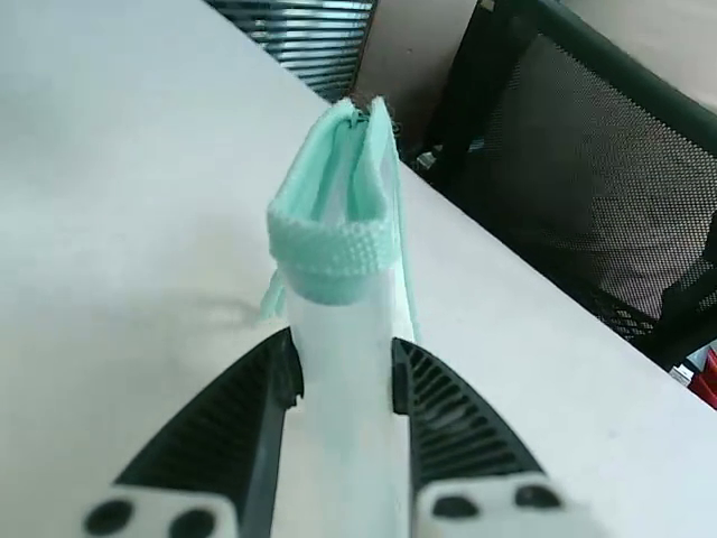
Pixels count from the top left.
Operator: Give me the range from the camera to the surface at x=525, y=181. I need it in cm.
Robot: 74.2
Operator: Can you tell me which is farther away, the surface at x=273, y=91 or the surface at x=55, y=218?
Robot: surface at x=273, y=91
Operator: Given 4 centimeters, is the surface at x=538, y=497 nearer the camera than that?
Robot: no
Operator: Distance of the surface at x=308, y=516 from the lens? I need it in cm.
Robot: 25.4
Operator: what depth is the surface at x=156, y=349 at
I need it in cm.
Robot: 28.1
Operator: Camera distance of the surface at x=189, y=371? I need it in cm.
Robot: 28.0
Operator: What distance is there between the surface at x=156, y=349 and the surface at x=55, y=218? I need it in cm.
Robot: 11.0
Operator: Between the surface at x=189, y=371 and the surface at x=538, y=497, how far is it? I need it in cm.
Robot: 23.9
